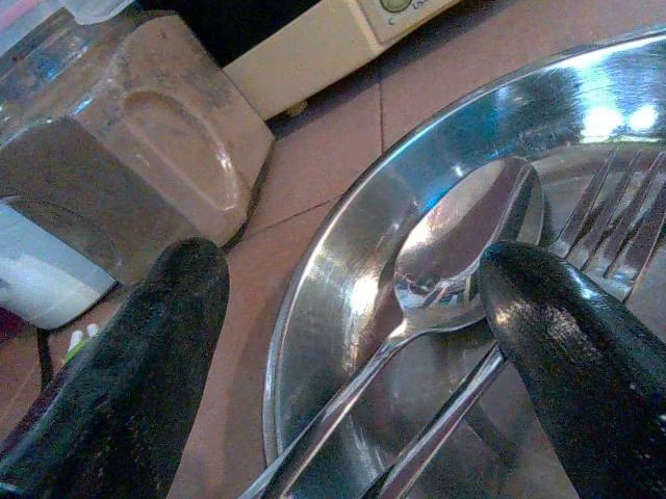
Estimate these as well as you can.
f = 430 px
From the camera, how far is the fork at [615, 208] (centimeters)? 12.0
Which is more close to camera, the surface at [394, 421] or the surface at [198, 469]? surface at [394, 421]
Is the spoon at [469, 240] or the surface at [207, 236] the nearer one? spoon at [469, 240]
Check whether the distance from the camera to the surface at [144, 215] is below 11 cm. (Y/N) N
